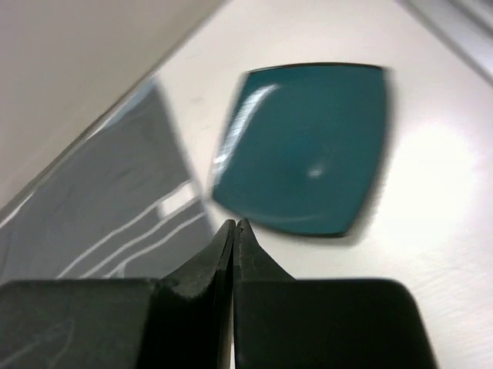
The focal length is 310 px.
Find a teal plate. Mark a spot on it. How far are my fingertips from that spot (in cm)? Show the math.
Where the fingertips would meet: at (237, 226), depth ≈ 14.9 cm
Teal plate: at (296, 159), depth ≈ 31.8 cm
Ahead = object depth - fingertip depth = 31.8 - 14.9 = 16.9 cm
Right of the fingertips ≈ 5.6 cm
Down from the fingertips ≈ -4.8 cm
Straight-line distance = √(ahead² + right² + down²) = √(16.9² + 5.6² + (-4.8)²) = 18.4 cm
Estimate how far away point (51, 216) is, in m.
0.545
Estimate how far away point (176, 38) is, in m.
0.514
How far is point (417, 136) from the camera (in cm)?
27.3
